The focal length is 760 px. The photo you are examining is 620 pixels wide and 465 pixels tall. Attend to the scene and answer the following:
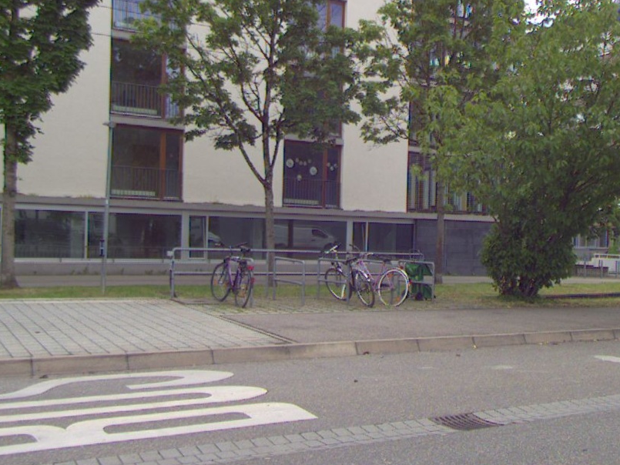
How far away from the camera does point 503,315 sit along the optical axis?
41.2 feet

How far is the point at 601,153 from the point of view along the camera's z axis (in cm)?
1368

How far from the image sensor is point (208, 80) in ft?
73.5

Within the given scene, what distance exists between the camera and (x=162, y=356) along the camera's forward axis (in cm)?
850

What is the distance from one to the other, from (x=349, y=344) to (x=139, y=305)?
3.97 metres

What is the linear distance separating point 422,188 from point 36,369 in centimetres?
2536

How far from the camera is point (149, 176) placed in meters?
28.9

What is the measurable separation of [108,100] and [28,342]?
719 inches

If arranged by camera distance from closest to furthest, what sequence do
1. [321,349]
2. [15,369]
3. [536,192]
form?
[15,369] → [321,349] → [536,192]

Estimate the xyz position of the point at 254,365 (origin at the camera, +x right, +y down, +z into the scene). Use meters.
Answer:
(-0.62, 1.44, 8.53)

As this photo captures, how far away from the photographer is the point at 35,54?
1713 cm

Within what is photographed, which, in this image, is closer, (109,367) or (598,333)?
(109,367)

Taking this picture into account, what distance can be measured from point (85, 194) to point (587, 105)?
15635mm

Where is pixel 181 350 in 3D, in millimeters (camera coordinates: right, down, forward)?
(-1457, 1293, 8640)

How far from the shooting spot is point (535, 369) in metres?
8.83

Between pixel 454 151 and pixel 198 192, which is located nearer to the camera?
pixel 454 151

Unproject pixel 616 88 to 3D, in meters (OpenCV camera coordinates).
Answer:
(6.24, -2.81, 15.32)

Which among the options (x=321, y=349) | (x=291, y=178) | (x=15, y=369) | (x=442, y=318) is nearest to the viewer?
(x=15, y=369)

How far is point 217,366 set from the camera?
822 centimetres

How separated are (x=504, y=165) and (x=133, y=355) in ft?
27.2

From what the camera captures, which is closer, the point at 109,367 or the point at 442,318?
the point at 109,367

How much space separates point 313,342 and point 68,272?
14164mm

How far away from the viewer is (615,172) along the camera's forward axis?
14.4 metres
